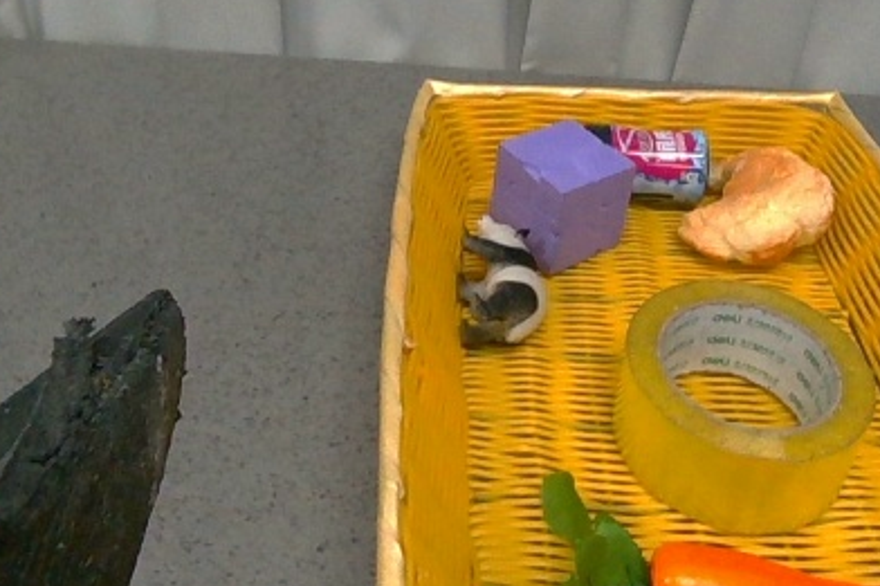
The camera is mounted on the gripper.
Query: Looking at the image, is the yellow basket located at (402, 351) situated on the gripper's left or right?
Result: Left, I think.
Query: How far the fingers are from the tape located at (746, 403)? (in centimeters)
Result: Distance is 39.4 centimeters.
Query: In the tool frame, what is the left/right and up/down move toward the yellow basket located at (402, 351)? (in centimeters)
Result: Go 3.8 centimeters to the left and 19.7 centimeters down.
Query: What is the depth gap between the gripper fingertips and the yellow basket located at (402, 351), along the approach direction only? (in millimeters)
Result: 215 millimeters ahead.
